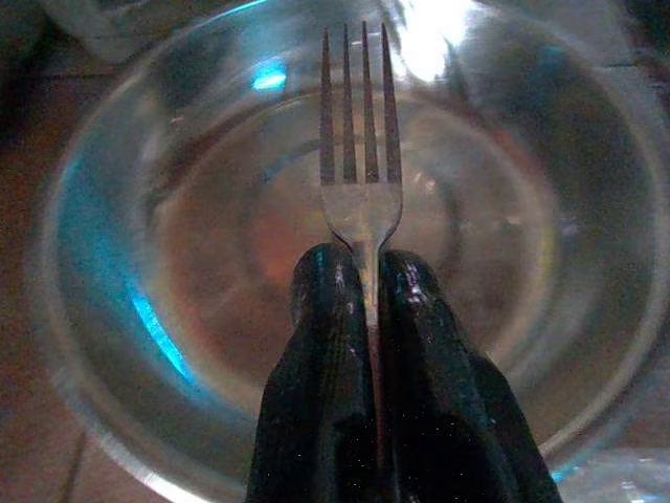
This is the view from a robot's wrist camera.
| distance from camera to the steel fork located at (x=362, y=208) | 110 mm |
| shallower of pixel (x=515, y=416) and pixel (x=509, y=216) | pixel (x=515, y=416) |
| farther object (pixel (x=387, y=138) | pixel (x=180, y=265)) | pixel (x=180, y=265) |
| 3D dist the steel fork located at (x=362, y=208) to pixel (x=387, y=138) | 24 mm |
| estimated depth of pixel (x=19, y=469) | 120 mm |
| 3D dist pixel (x=551, y=252) to pixel (x=19, y=469) | 172 mm |
